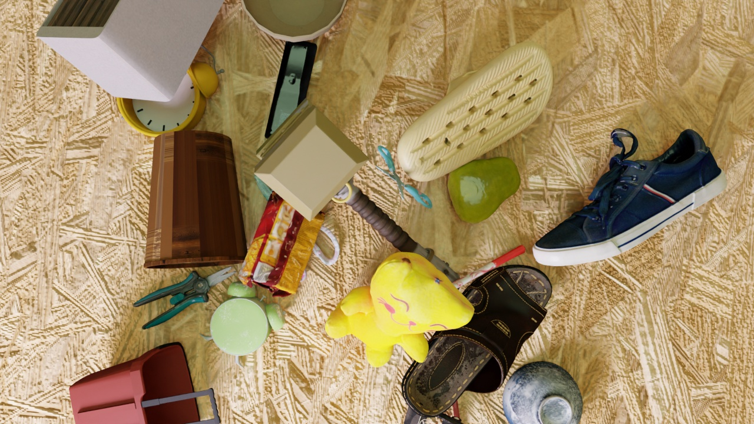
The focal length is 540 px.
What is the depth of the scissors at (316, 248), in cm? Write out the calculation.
Edge pixels: (254, 176), (303, 279)
Physical span parallel to the image plane ≈ 16.5 cm
Apparent span = √((303 − 254)² + (279 − 176)²) = 114 px
Distance from the camera = focal length × physical span ÷ apparent span = 540 × 16.5 ÷ 114 = 78.2 cm
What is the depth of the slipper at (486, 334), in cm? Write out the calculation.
Edge pixels: (531, 267), (419, 420)
Physical span parallel to the image plane ≈ 26.0 cm
Apparent span = √((531 − 419)² + (420 − 267)²) = 190 px
Distance from the camera = focal length × physical span ÷ apparent span = 540 × 26.0 ÷ 190 = 73.9 cm
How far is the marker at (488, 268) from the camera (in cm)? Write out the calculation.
Edge pixels: (454, 286), (525, 247)
Physical span parallel to the image plane ≈ 11.3 cm
Apparent span = √((525 − 454)² + (286 − 247)²) = 81 px
Distance from the camera = focal length × physical span ÷ apparent span = 540 × 11.3 ÷ 81 = 75.3 cm
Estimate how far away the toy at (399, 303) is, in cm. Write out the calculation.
Edge pixels: (366, 358), (449, 279)
Physical span parallel to the image plane ≈ 14.9 cm
Apparent span = √((449 − 366)² + (358 − 279)²) = 115 px
Distance from the camera = focal length × physical span ÷ apparent span = 540 × 14.9 ÷ 115 = 70.0 cm
